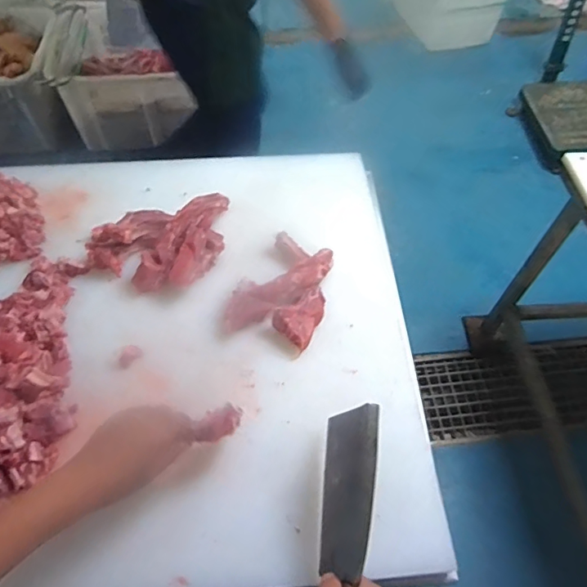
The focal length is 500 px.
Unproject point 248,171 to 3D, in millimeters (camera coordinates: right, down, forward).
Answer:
(-90, -243, 991)

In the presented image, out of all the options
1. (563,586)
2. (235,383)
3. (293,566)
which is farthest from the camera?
(563,586)

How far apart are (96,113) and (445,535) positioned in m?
1.717

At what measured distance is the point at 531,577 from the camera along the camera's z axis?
125.3 cm

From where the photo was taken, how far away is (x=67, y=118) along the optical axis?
181.2cm

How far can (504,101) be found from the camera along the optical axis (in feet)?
7.456

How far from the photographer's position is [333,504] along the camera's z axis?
0.622 m

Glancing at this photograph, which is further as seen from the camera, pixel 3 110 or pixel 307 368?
pixel 3 110

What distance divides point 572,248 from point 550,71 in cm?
112.0

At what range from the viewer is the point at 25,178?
961 mm

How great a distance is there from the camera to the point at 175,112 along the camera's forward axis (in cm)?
178.3

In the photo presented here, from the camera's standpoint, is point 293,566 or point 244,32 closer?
point 293,566

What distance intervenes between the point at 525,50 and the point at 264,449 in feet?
8.169

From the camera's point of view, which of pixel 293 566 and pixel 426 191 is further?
pixel 426 191

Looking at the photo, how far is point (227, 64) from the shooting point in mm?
1291

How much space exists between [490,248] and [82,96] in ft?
5.074

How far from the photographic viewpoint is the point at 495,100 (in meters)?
2.286

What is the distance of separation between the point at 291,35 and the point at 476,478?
6.810ft

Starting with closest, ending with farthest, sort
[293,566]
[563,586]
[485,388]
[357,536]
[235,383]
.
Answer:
1. [357,536]
2. [293,566]
3. [235,383]
4. [563,586]
5. [485,388]

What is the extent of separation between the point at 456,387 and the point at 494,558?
0.518 meters

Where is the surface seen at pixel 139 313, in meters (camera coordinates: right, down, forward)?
(-0.252, 0.033, 0.816)

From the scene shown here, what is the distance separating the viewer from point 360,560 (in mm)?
546

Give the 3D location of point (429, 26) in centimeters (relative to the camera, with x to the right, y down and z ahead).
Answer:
(65.5, -128.4, 239.9)
